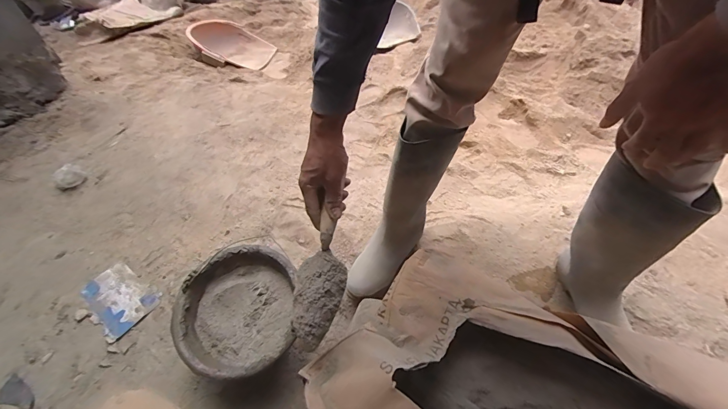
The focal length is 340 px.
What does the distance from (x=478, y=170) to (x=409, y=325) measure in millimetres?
686

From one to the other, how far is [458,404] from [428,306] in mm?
152

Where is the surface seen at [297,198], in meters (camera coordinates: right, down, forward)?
(-0.200, -0.018, 1.025)

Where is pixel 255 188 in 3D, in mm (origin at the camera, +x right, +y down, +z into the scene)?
(-340, -50, 1070)

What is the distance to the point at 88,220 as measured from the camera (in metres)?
1.04

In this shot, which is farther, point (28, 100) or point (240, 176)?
point (28, 100)

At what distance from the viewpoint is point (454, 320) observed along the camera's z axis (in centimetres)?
56.5

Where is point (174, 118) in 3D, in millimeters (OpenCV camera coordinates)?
(-751, -343, 1360)

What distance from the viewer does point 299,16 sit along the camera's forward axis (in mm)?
2392

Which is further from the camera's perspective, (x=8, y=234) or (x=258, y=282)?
(x=8, y=234)

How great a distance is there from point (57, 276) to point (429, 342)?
1.01 meters

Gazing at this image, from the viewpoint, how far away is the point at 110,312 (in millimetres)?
859

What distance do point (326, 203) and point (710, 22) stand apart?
487 mm

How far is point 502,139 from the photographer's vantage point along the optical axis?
1210 mm

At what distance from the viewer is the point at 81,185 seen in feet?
3.70

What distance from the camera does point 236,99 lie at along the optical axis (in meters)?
1.44

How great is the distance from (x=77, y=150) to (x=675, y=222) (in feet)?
5.46

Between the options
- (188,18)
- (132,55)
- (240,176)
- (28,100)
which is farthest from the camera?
(188,18)

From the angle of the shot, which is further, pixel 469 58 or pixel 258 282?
pixel 258 282

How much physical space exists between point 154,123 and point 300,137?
0.58m

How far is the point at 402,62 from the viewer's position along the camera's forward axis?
1.50 m

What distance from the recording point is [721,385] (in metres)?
0.46

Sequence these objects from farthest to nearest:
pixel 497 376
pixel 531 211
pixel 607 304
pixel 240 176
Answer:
pixel 240 176 → pixel 531 211 → pixel 607 304 → pixel 497 376
